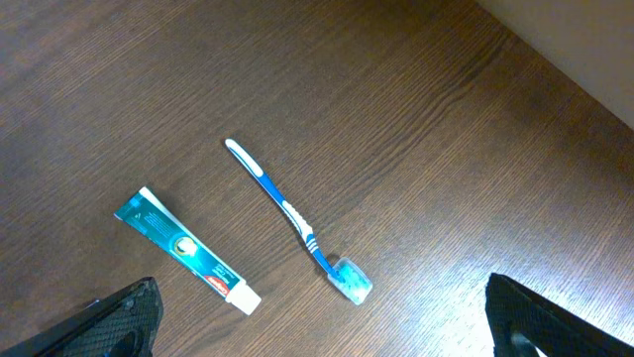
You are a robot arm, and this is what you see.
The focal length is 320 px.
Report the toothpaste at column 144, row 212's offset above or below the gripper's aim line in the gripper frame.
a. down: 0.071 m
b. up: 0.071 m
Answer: a. down: 0.071 m
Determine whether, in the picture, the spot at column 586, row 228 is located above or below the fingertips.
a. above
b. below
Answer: a. above
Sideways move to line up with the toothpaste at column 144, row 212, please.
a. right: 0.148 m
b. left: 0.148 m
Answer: b. left: 0.148 m
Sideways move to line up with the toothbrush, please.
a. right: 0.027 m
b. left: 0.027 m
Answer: a. right: 0.027 m
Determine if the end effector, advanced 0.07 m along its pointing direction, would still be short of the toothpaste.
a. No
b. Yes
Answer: b. Yes
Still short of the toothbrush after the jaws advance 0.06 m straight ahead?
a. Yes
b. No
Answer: a. Yes
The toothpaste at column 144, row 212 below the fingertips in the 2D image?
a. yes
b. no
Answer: b. no
